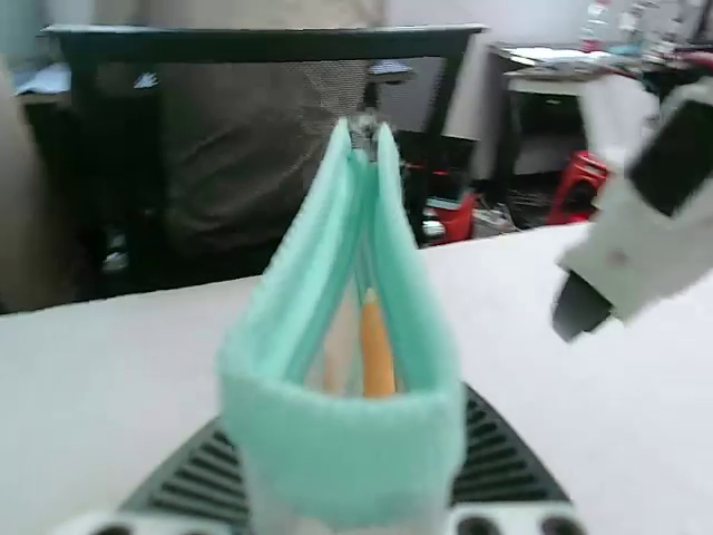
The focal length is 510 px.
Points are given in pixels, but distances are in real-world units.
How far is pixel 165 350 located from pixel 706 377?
0.38 metres

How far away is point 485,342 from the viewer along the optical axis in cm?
37.6

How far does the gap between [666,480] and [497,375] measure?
4.34 inches

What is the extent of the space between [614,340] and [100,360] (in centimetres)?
37.8

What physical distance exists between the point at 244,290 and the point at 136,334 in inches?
3.55

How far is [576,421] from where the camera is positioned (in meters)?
0.32

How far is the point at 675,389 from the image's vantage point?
34.2cm

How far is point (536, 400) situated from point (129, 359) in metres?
0.28

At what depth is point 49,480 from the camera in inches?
11.50

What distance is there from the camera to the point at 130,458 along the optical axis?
30.2cm

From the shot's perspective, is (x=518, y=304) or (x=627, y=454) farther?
(x=518, y=304)

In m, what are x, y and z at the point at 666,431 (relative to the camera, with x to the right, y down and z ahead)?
(0.199, 0.105, 0.314)

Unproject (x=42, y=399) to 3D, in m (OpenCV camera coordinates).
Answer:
(-0.201, 0.092, 0.339)

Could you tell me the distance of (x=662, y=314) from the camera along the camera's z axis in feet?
1.33

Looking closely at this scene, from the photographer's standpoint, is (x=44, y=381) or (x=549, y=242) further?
(x=549, y=242)

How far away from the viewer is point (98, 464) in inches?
11.79

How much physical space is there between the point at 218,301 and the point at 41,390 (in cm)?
13.6

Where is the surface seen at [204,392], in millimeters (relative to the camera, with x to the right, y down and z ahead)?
(-94, 88, 340)

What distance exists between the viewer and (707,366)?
360 millimetres

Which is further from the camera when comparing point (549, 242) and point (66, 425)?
point (549, 242)

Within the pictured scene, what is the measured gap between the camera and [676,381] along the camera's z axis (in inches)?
13.69
